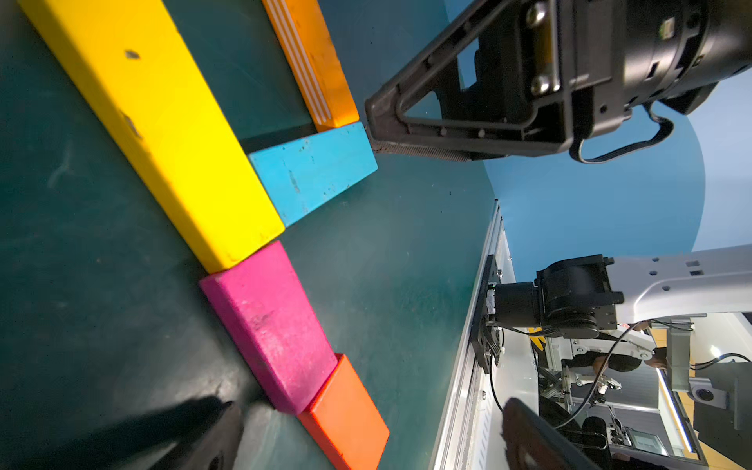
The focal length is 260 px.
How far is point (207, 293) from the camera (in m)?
0.090
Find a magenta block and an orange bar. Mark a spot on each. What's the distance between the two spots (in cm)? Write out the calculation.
Magenta block: pixel (257, 294), depth: about 9.4 cm
Orange bar: pixel (343, 422), depth: about 12.0 cm
Offset across the image: about 6.5 cm
Depth offset = 12.0 - 9.4 = 2.6 cm
Straight-line distance = sqrt(offset across the image^2 + depth offset^2) = sqrt(6.5^2 + 2.6^2) = 7.0 cm
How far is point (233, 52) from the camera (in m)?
0.111
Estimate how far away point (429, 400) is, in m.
0.219
